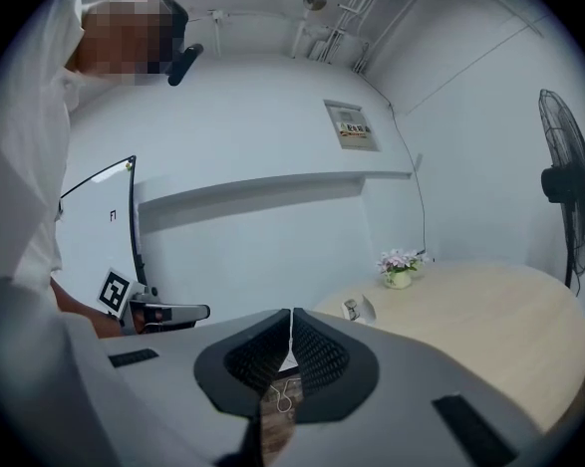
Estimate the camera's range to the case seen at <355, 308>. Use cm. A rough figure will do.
50 cm
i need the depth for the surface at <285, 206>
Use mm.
1069 mm
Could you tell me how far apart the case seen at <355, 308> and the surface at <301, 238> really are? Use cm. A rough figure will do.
64 cm
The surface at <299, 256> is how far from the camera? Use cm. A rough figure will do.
105 cm
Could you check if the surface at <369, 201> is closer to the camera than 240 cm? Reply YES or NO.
YES
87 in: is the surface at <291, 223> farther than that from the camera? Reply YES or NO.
NO
